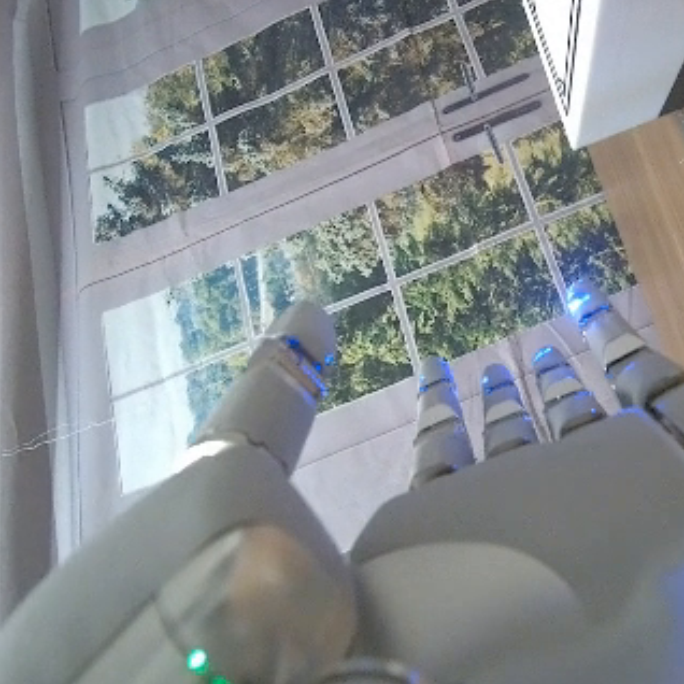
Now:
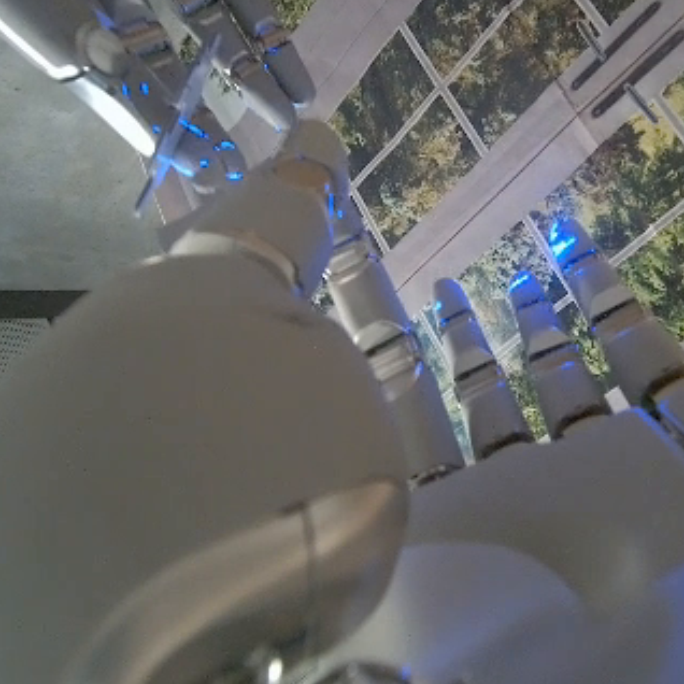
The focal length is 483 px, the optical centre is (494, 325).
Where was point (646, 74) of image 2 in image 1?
[504, 122]
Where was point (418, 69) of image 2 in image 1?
[315, 46]
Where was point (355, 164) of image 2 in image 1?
[223, 103]
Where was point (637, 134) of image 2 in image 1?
[485, 166]
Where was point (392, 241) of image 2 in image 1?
[232, 185]
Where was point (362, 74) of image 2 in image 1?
[260, 29]
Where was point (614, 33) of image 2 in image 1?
[488, 83]
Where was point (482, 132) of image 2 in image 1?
[356, 119]
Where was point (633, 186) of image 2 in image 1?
[470, 206]
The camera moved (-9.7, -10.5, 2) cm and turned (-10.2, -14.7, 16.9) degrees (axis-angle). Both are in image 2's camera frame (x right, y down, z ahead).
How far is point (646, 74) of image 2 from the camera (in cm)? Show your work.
Same point in image 1: (504, 122)
Lens distortion: small, but non-square pixels can throw off triangulation
Estimated depth: about 55.6 cm
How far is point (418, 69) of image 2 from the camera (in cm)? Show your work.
Same point in image 1: (315, 46)
Lens distortion: small, but non-square pixels can throw off triangulation
Estimated depth: about 68.4 cm
